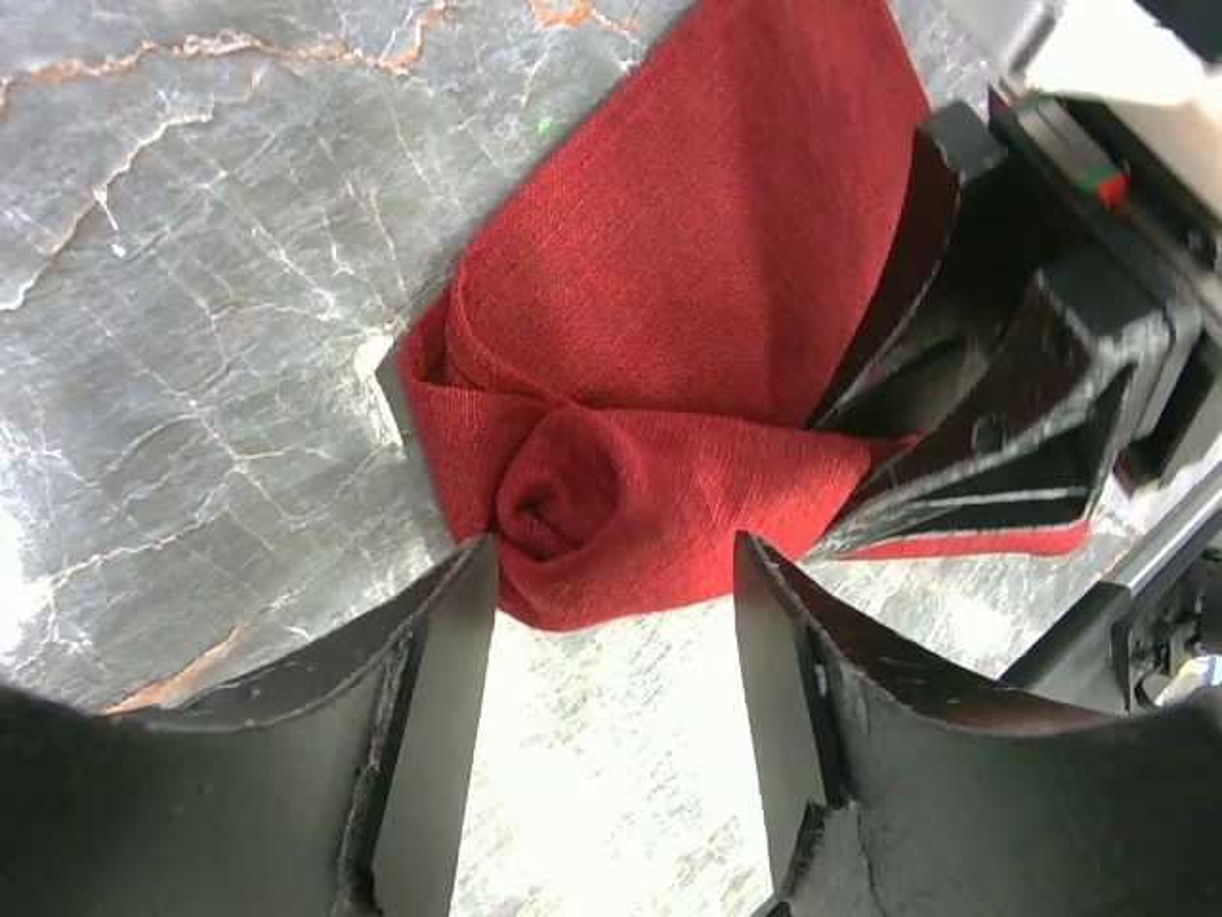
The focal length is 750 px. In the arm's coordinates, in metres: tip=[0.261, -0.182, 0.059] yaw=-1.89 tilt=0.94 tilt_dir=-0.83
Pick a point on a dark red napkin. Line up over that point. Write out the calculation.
Dark red napkin: pixel (631, 348)
Going straight down, the gripper lands at: (531, 527)
Error right in the picture ≈ 0.038 m
Error up in the picture ≈ 0.043 m
Picture right, in the arm's axes = (cos(yaw), sin(yaw)) = (cos(-1.89), sin(-1.89)) = (-0.314, -0.949)
Picture up, in the arm's axes = (-sin(yaw), cos(yaw)) = (0.949, -0.314)
Move = error right × picture right + error up × picture up = 0.038 × (-0.314, -0.949) + 0.043 × (0.949, -0.314) = (0.029, -0.050) m
Target = tip + move = (0.261, -0.182) + (0.029, -0.050) = (0.290, -0.232) m
Distance to move = √(0.029² + (-0.050)²) = 0.058 m
Lined up to begin with (within 0.02 m)? 0.058 ≥ 0.02, so no
